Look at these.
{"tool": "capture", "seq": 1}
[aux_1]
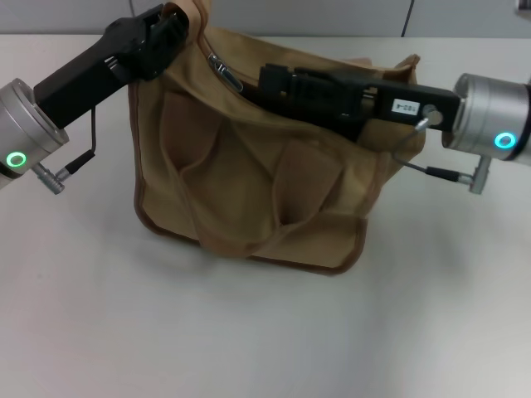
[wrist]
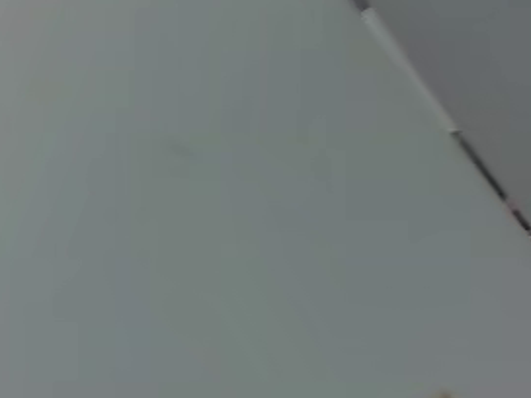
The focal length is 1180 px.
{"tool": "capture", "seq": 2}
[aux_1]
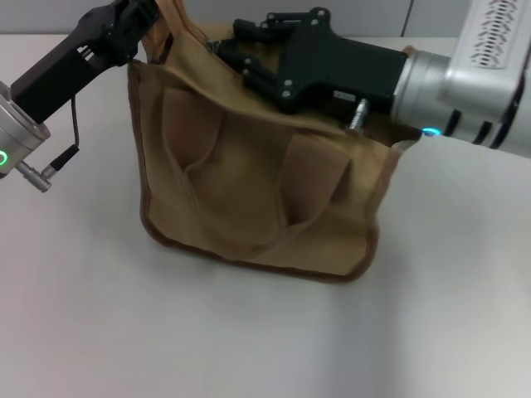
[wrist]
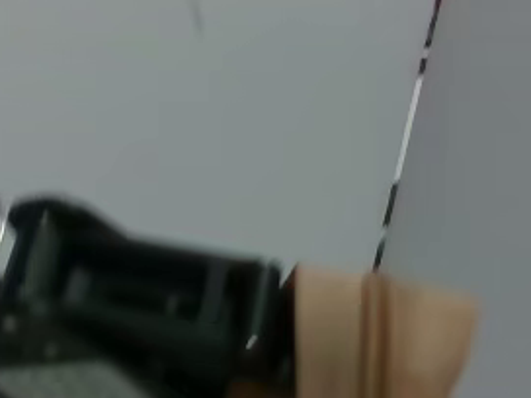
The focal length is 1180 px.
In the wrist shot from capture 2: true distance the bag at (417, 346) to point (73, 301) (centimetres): 6
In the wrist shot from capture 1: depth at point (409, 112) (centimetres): 85
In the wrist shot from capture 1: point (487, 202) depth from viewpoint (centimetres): 85
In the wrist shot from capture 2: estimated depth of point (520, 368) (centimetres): 68
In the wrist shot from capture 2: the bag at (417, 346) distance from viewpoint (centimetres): 19
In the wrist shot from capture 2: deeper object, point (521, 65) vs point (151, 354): point (521, 65)
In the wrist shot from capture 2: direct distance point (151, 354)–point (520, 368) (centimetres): 50
